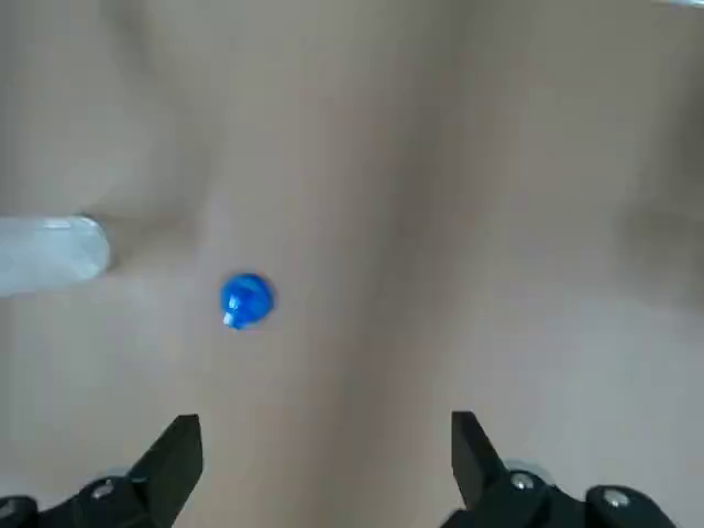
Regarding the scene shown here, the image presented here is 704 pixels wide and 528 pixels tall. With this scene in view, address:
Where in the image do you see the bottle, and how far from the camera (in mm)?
[56, 254], 484 mm

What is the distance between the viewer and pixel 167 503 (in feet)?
0.38

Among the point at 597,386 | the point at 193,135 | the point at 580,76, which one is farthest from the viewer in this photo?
the point at 193,135

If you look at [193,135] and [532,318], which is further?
[193,135]

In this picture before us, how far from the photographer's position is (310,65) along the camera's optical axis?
0.50m

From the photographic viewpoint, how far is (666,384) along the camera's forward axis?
1.582ft

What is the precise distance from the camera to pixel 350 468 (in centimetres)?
55.3

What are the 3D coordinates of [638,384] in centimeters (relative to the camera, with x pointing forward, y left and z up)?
(48.6, -32.8, -13.7)

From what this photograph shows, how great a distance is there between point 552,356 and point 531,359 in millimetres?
24

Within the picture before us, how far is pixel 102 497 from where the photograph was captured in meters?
0.09

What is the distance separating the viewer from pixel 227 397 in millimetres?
569

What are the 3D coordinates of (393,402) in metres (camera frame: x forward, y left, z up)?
(0.535, -0.050, -0.171)

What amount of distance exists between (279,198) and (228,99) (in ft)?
0.45

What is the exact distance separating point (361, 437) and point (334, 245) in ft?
0.81

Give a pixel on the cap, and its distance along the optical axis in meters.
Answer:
(246, 300), 0.538 meters

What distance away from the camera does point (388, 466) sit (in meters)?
0.55

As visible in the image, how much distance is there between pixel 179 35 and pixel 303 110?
0.18m

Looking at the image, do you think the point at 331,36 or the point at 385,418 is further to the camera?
the point at 385,418

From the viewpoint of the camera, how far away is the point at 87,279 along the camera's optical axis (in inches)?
23.01
